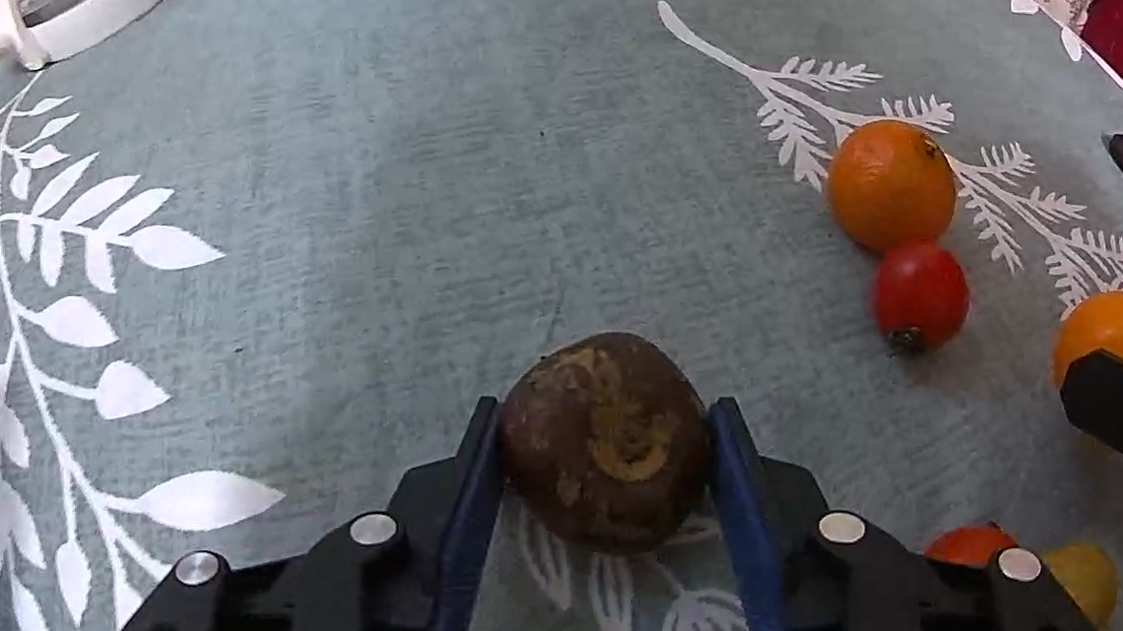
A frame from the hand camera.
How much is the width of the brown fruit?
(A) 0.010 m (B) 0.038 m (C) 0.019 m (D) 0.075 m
(B) 0.038 m
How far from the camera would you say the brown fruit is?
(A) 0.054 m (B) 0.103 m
(B) 0.103 m
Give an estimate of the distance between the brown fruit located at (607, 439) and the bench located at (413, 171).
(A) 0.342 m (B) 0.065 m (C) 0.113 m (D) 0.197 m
(C) 0.113 m
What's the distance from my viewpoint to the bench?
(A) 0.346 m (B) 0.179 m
(B) 0.179 m
